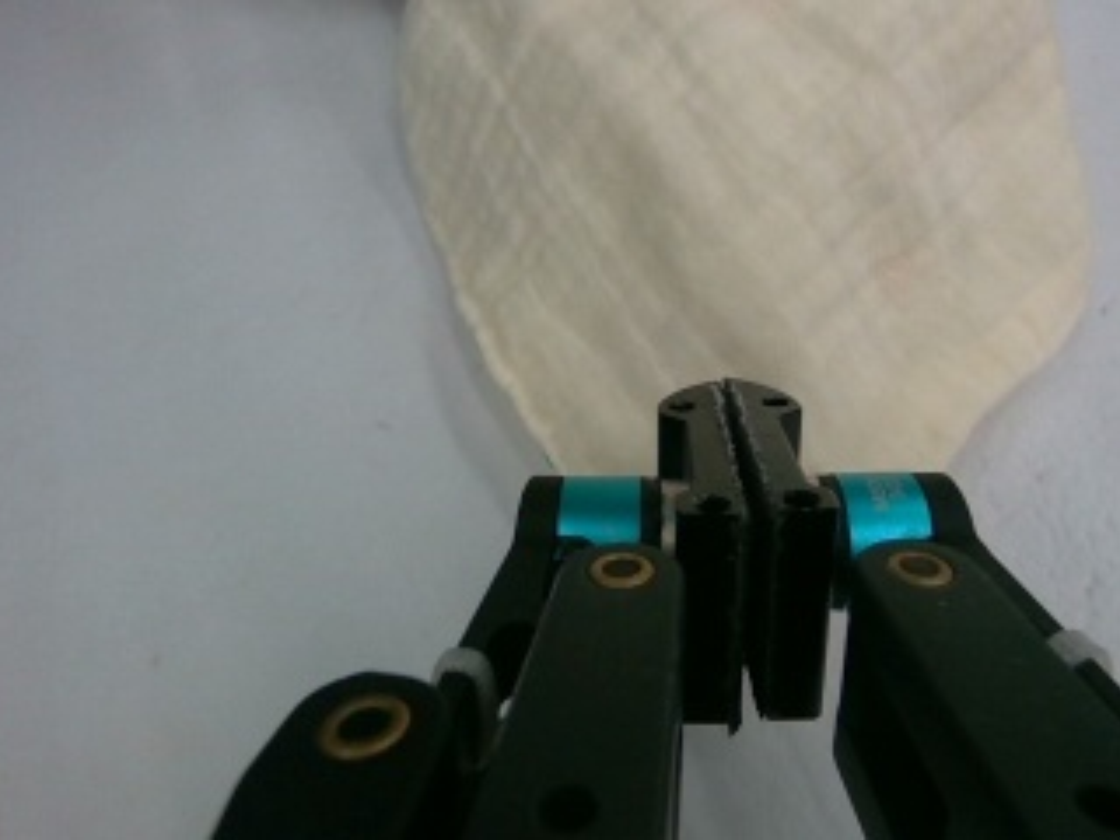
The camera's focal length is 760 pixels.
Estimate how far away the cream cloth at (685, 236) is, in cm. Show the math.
Physical size ≈ 13.3 cm
Endpoints: (435, 236), (1086, 236)
Size in the image = 1086 - 435 = 651 px
Distance = focal length * physical size / size in the image = 760 * 13.3 / 651 = 15.5 cm
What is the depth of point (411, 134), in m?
0.17
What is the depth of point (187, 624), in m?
0.12
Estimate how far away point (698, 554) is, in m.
0.07
